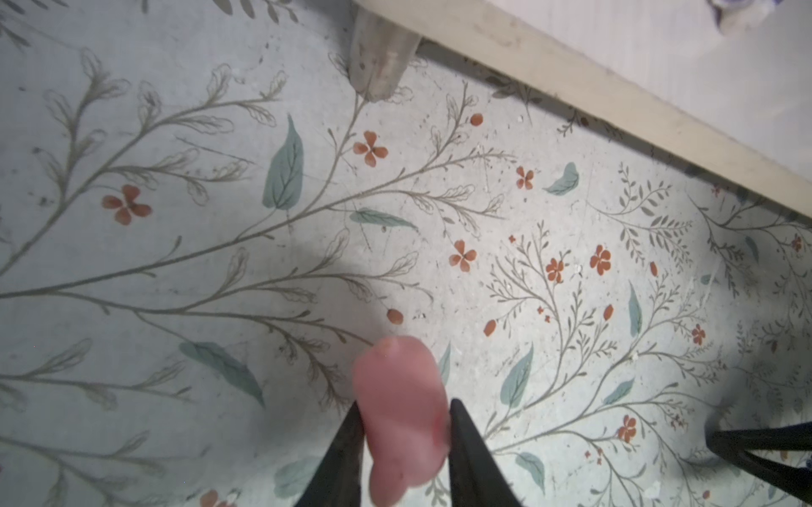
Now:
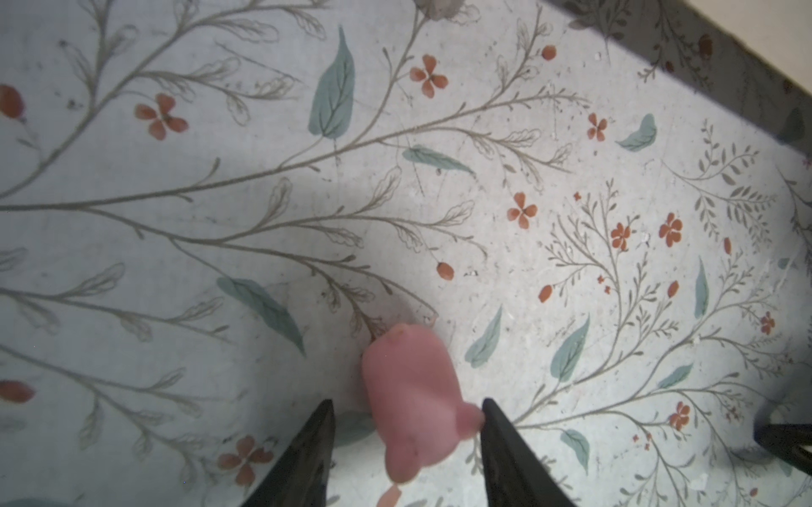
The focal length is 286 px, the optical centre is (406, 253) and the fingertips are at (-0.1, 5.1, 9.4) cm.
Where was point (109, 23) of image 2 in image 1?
[80, 129]
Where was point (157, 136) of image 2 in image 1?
[123, 222]
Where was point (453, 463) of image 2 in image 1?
[414, 496]
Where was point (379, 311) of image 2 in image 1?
[335, 359]
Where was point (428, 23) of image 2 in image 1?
[367, 105]
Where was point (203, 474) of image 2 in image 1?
out of view
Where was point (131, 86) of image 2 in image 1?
[99, 181]
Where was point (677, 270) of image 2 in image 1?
[610, 294]
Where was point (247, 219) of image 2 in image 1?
[208, 288]
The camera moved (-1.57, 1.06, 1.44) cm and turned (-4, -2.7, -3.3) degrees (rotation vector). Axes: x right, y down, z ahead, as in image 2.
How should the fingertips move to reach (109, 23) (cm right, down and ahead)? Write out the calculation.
In image 1: (80, 129)
Lens distortion: small
Corrected for the turn = (80, 129) rotated by (4, 2.7, 3.3) degrees = (107, 93)
Parallax in y = 93 - 23 = 70 px
Pixels from centre = 93 - 253 = -160 px
Depth = (focal length · move down - pixels from centre · move ahead) / parallax = (286 · 1.06 - (-160) · 1.44) / 70 = (303.16 - (-230.4)) / 70 = 533.56 / 70 = 7.6 cm
Right of the camera ≈ -7.9 cm
Down from the camera ≈ -5.8 cm
Offset = (right, down, depth) - fingertips = (-7.9, -5.8, 7.6) - (-0.1, 5.1, 9.4) = (-7.8, -10.9, -1.8) cm
If I closed now, would that point be between the fingertips? no
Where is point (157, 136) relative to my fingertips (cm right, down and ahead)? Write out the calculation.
In image 1: (123, 222)
Lens distortion: small, but non-square pixels can throw off triangulation
Depth ≈ 8.5 cm
Right of the camera ≈ -7.4 cm
Down from the camera ≈ -3.3 cm
Offset = (right, down, depth) - fingertips = (-7.4, -3.3, 8.5) - (-0.1, 5.1, 9.4) = (-7.3, -8.4, -0.9) cm
If I closed now, would that point be between the fingertips? no
